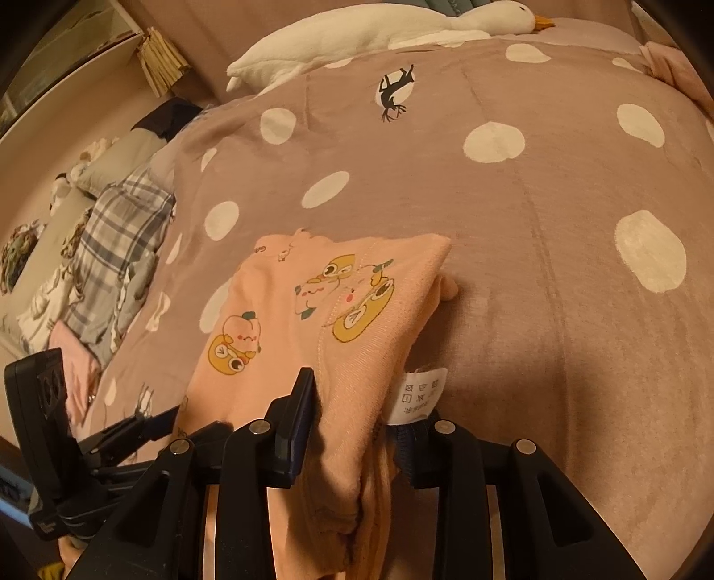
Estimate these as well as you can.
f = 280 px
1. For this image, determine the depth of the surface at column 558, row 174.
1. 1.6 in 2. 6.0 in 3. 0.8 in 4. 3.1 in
2
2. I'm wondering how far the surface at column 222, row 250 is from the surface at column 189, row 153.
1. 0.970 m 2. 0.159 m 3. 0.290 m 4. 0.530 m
3
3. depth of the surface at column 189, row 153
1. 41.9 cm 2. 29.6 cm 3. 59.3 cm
1
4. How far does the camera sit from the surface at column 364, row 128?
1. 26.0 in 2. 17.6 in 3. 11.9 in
3
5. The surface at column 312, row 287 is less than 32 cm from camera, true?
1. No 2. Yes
2
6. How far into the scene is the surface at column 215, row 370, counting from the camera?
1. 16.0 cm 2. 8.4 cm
1
